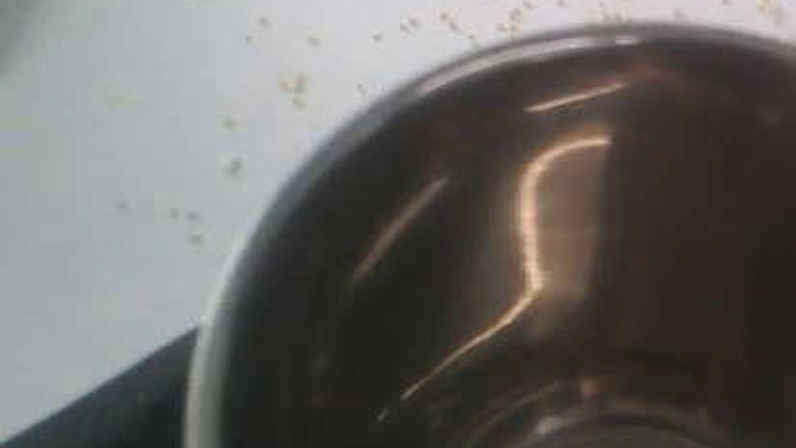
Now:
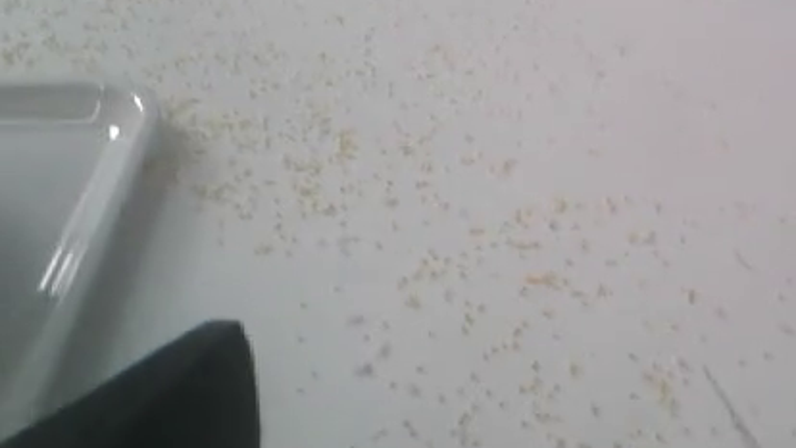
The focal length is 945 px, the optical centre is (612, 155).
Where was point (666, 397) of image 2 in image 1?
[769, 5]
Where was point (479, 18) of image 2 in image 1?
out of view
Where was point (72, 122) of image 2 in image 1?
out of view
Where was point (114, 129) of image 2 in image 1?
out of view
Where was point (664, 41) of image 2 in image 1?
out of view
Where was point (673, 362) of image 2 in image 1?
out of view
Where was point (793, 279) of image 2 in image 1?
out of view
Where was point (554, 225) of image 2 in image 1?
out of view
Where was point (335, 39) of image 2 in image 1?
out of view
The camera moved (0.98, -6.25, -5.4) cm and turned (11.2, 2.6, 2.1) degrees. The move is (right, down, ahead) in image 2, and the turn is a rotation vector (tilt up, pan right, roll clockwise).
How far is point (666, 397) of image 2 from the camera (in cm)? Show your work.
In image 1: (769, 5)
Lens distortion: small
Without the rotation = (769, 5) rotated by (-11.2, -2.6, -2.1) degrees = (721, 187)
Shift in y = 187 - 397 = -210 px
Pixels from centre = 187 - 155 = 32 px
Depth = (focal length × move down - pixels from centre × move ahead) / shift = (945 × (-6.25) - 32 × (-5.4)) / (-210) = (-5906.25 - (-172.8)) / (-210) = -5733.45 / (-210) = 27.3 cm
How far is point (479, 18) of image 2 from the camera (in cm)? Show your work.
In image 1: out of view, so can't triangulate
Depth by eye ≈ 44.9 cm
